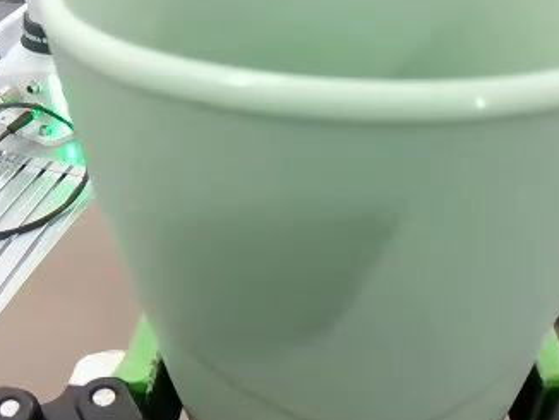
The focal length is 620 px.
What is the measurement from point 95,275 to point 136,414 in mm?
312

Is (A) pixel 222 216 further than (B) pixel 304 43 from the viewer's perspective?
No

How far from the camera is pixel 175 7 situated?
10.4cm

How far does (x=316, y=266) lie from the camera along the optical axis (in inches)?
2.40

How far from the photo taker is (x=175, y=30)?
10.5cm

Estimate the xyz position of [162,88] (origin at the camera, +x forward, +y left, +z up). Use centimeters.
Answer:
(5.2, 1.0, 1.0)

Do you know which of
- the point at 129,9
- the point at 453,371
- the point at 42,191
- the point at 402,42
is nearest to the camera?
the point at 453,371

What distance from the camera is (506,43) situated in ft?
0.342

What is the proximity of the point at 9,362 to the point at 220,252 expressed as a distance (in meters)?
0.324

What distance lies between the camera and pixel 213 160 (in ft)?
0.181

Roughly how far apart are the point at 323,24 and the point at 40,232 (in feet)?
1.872

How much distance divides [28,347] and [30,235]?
0.297 m

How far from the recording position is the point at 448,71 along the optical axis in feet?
0.381

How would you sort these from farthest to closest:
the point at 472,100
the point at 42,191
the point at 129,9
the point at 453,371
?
the point at 42,191 > the point at 129,9 > the point at 453,371 > the point at 472,100

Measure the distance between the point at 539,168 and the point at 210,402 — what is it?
0.206 feet

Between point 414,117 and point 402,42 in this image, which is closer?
point 414,117

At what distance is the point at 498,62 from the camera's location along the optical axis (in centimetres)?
10.7

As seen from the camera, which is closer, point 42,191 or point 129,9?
point 129,9

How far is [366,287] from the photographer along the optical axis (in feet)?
0.204

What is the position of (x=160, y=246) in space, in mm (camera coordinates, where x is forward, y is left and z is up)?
(69, 13, -4)

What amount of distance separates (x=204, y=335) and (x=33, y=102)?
70.3 centimetres

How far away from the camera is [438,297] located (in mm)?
63

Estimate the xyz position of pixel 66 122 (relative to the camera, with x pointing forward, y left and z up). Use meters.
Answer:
(0.700, 0.254, 0.098)
